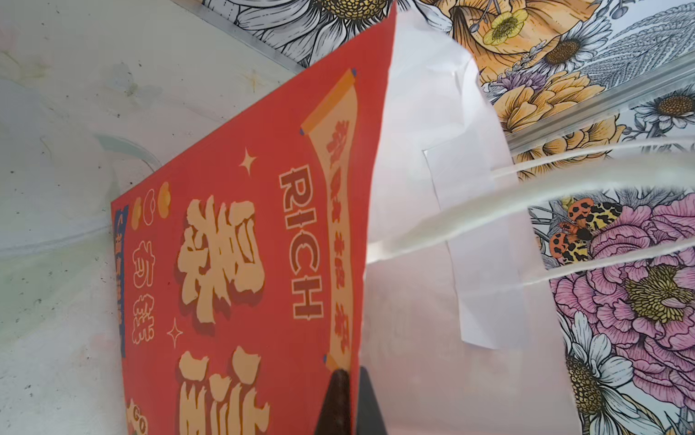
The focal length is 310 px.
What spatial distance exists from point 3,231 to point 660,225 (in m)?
0.913

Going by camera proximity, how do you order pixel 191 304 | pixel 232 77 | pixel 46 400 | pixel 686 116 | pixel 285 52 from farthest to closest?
pixel 686 116 → pixel 285 52 → pixel 232 77 → pixel 46 400 → pixel 191 304

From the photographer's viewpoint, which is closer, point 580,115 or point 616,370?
point 616,370

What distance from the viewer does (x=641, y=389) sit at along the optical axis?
0.568 meters

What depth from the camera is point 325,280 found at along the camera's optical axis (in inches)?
3.81

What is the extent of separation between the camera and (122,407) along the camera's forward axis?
23.7 centimetres

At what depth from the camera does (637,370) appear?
1.888ft

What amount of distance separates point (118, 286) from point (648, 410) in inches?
32.94

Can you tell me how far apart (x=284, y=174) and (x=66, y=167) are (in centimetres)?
24.6

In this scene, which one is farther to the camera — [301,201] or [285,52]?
[285,52]

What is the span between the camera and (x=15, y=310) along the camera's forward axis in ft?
0.697

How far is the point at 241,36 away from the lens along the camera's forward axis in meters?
0.434

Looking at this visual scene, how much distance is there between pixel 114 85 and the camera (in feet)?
0.959

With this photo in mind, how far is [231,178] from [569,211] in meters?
0.778

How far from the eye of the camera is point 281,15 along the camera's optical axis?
1.414ft

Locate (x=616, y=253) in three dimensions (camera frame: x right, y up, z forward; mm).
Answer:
(545, -67, 619)

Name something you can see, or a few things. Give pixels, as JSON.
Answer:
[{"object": "white cord handles", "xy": [589, 176]}]

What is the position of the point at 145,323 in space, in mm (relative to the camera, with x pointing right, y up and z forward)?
(-129, -63, 199)
